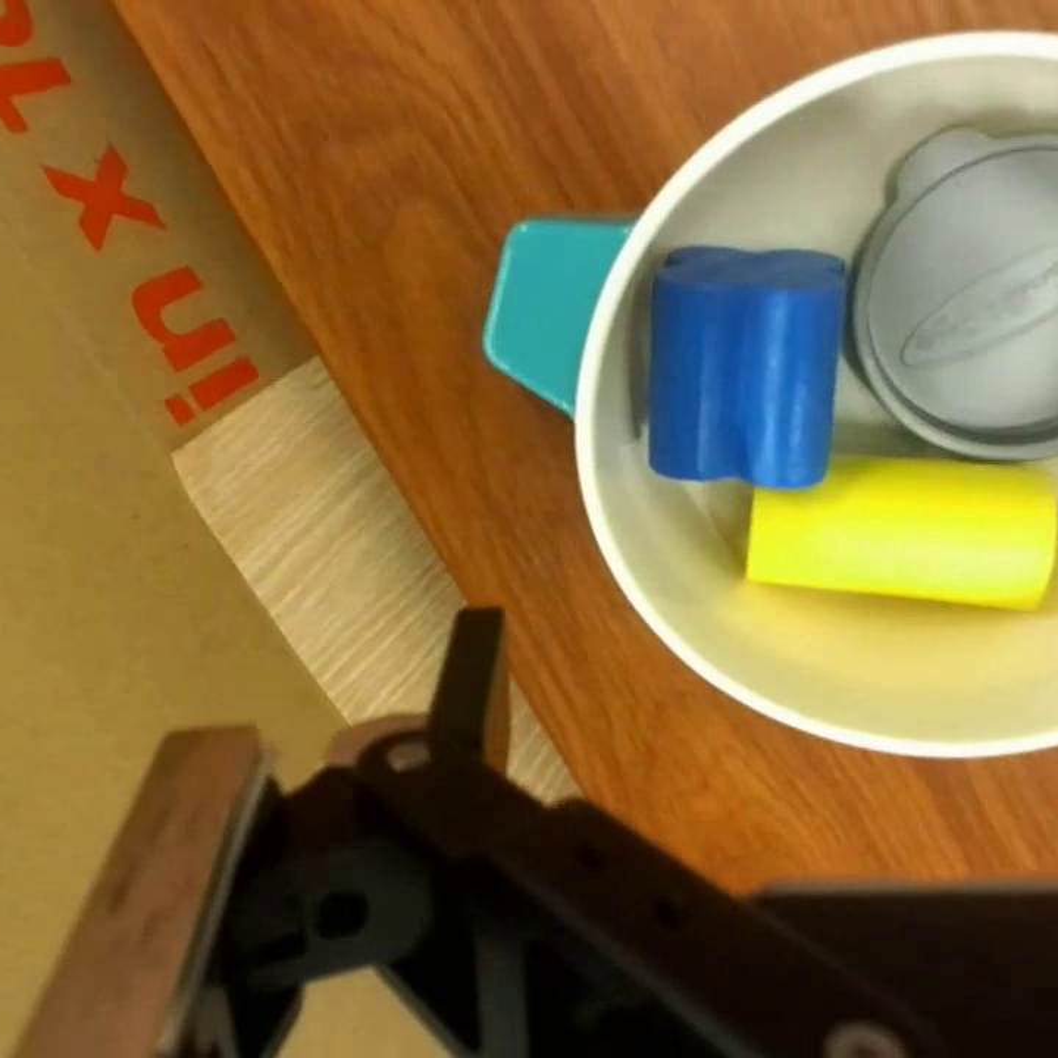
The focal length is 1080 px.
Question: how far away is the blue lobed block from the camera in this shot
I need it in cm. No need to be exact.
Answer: 19cm

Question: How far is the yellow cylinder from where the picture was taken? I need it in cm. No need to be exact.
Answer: 22cm

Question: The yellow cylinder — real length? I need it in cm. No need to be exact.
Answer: 6cm

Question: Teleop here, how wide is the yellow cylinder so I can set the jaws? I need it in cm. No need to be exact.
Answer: 3cm

